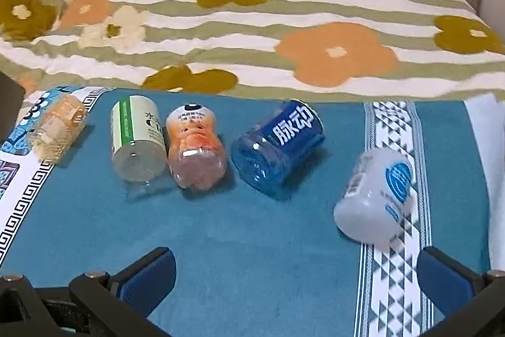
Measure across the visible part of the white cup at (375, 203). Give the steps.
True span ~ 9.3 cm
Opposite edges: (357, 242), (401, 152)
Span in pixels = sqrt((401 - 357)**2 + (242 - 152)**2) = 100 px
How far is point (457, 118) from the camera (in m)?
0.47
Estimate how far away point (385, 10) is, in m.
1.03
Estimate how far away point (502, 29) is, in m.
1.12
